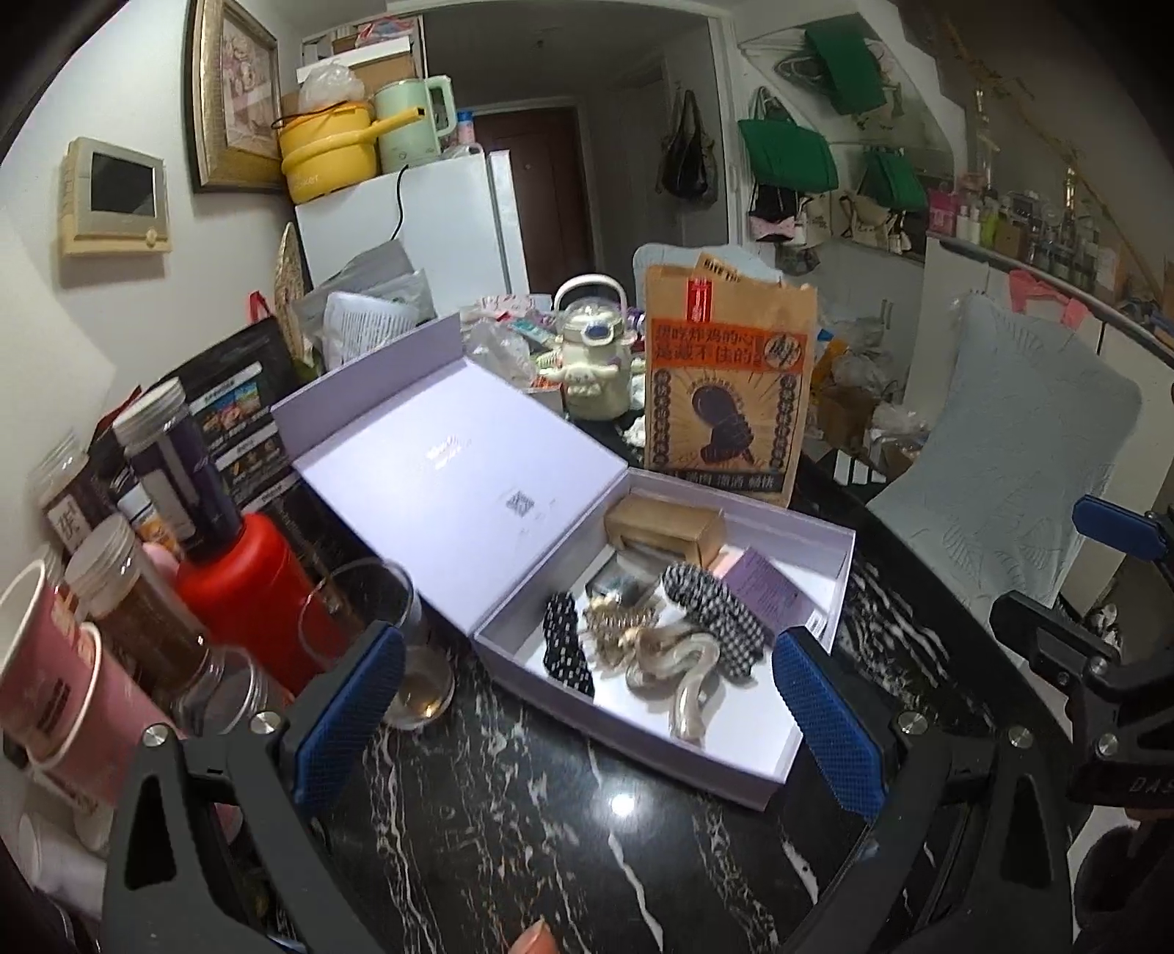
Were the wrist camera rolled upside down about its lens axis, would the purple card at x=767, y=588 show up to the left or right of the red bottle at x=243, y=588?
Left

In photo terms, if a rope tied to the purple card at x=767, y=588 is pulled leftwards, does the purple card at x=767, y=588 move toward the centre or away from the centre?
Toward the centre

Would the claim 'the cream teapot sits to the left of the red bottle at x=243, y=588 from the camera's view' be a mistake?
Yes

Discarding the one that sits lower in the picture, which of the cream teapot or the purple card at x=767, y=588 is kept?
The cream teapot

